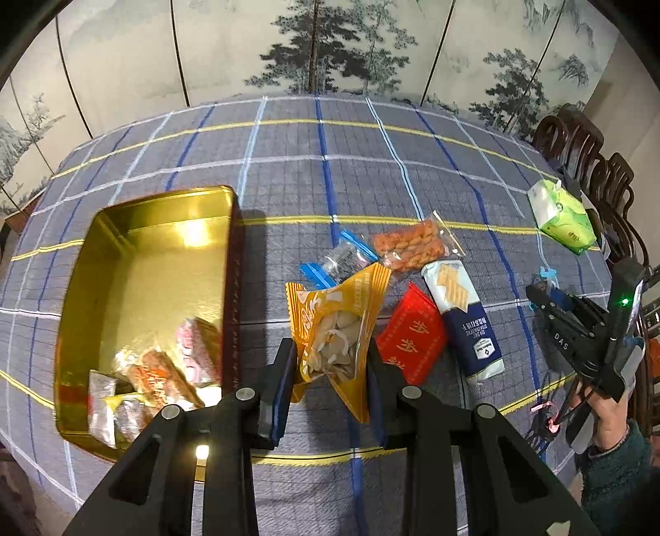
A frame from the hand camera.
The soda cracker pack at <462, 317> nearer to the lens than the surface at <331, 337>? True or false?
False.
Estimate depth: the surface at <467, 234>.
0.271 m.
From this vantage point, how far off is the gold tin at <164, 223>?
0.232 m.
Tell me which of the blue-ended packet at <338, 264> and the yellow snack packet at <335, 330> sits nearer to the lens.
The yellow snack packet.
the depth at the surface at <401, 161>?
0.321 m.
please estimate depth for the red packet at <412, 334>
0.195 m.
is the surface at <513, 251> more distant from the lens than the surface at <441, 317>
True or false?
True.
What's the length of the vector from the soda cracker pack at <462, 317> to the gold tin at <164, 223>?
0.311 m.
